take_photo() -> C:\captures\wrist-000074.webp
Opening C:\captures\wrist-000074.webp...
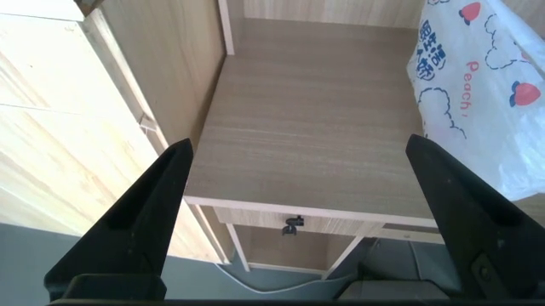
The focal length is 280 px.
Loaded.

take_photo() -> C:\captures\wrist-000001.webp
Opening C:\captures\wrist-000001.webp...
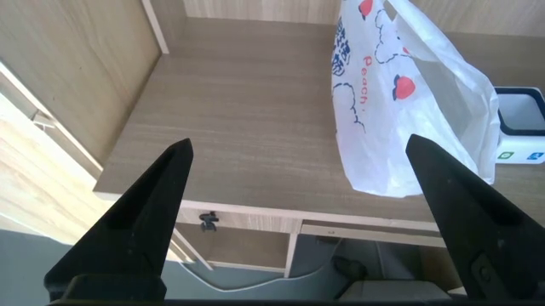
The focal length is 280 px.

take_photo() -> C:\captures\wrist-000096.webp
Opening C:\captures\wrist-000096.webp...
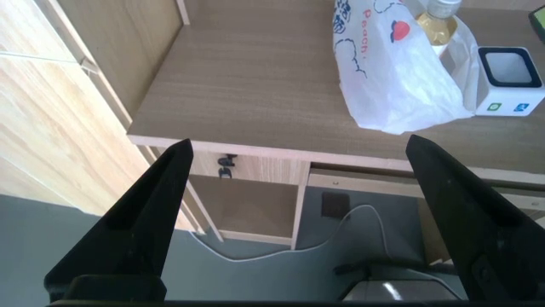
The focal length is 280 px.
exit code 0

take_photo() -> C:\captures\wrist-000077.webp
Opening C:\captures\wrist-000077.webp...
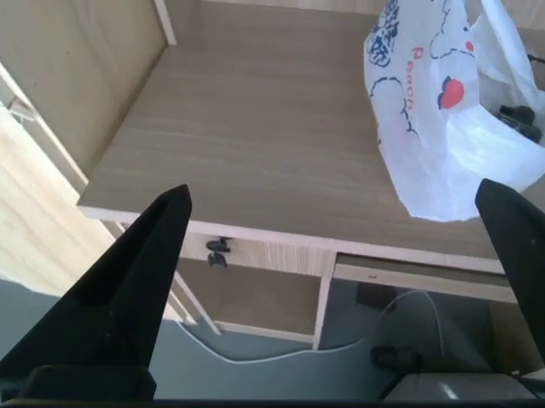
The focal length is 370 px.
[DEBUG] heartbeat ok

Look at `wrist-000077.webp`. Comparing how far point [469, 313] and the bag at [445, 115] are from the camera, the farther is point [469, 313].
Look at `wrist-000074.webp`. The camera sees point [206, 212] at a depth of 65 centimeters.
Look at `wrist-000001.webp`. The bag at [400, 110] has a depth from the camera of 33 centimeters.
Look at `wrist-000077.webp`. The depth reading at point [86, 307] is 8 centimeters.
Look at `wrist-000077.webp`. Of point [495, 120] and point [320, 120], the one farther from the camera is point [320, 120].
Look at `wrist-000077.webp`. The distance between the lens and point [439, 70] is 36 centimeters.
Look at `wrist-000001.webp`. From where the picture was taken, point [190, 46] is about 61 centimeters away.
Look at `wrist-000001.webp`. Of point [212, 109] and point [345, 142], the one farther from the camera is point [212, 109].
